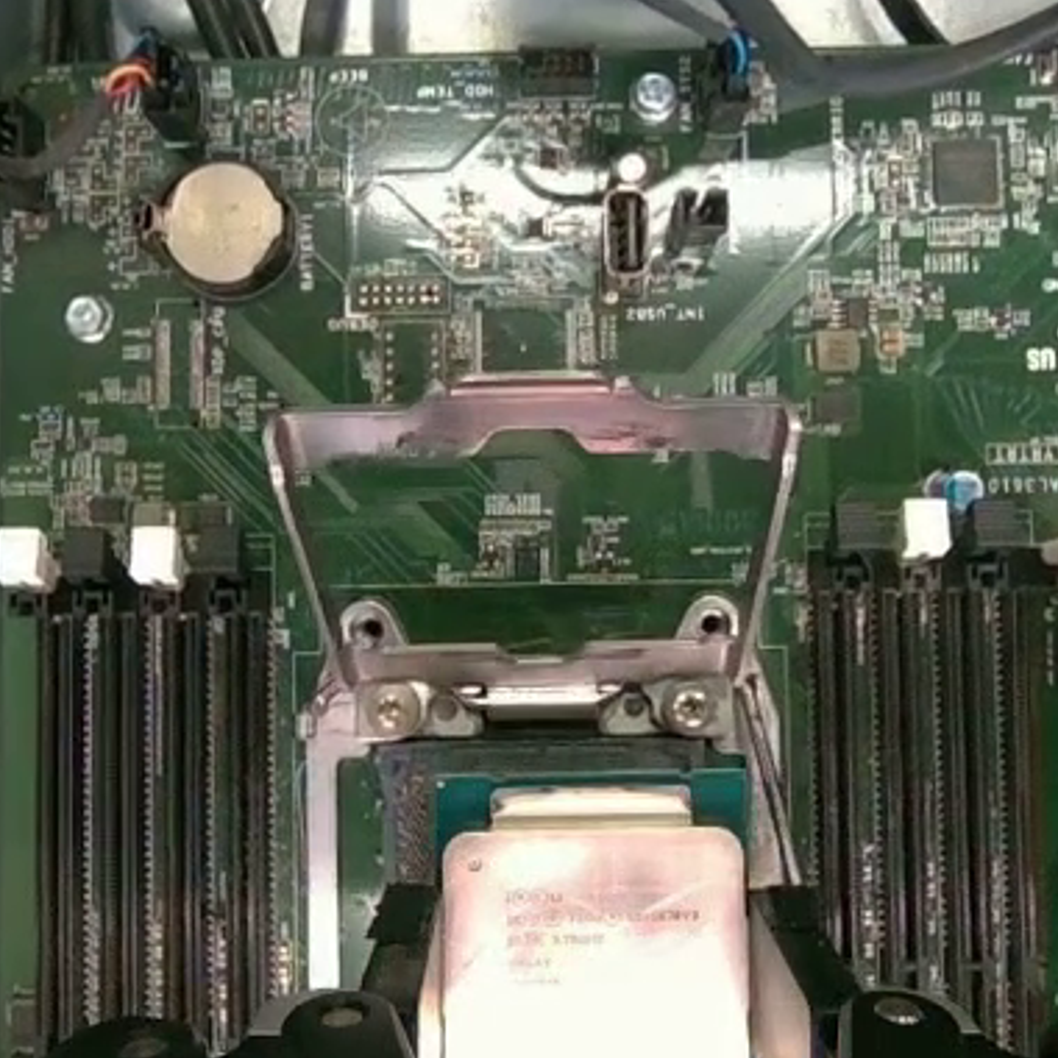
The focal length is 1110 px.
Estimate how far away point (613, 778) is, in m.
0.165
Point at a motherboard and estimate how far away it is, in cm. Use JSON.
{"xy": [989, 407], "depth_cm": 18.1}
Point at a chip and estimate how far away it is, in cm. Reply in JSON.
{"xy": [964, 165], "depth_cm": 18.2}
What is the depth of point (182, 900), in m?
0.176
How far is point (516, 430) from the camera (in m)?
0.181
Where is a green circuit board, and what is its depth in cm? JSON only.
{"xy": [934, 277], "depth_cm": 18.2}
